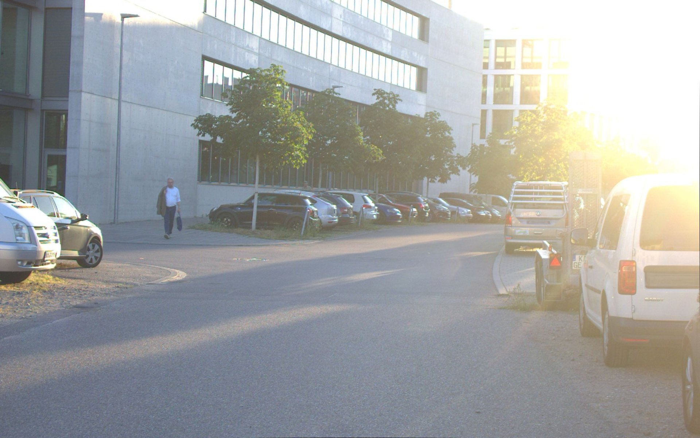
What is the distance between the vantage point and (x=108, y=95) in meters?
41.2

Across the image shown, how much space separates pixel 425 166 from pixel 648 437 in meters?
62.9

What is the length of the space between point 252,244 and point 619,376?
25.9m

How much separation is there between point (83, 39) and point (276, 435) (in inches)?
1435

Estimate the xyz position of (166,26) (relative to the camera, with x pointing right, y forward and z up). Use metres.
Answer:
(-6.74, 46.58, 6.96)

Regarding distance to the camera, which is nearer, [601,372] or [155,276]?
[601,372]

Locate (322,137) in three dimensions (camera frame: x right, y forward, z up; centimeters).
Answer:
(-82, 4161, 256)

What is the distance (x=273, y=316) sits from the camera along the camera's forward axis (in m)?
16.8

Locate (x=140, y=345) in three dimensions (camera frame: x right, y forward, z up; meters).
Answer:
(-2.18, 13.10, -1.37)

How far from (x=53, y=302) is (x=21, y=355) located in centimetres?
579

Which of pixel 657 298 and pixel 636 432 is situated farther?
pixel 657 298

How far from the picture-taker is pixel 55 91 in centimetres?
4308

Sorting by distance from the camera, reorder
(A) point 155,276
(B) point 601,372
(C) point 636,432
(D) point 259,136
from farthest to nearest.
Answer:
(D) point 259,136
(A) point 155,276
(B) point 601,372
(C) point 636,432

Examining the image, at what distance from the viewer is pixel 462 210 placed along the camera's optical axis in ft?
239

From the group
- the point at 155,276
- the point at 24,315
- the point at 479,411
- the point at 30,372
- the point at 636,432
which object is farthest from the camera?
the point at 155,276

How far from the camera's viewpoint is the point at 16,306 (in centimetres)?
1706

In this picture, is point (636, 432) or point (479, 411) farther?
point (479, 411)

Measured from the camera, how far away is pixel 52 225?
1913 cm

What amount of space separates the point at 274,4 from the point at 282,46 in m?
2.07

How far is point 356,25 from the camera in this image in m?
71.8

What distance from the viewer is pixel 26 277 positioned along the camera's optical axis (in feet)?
66.6

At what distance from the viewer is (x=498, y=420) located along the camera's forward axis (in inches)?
351

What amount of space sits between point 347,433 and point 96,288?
1254 centimetres
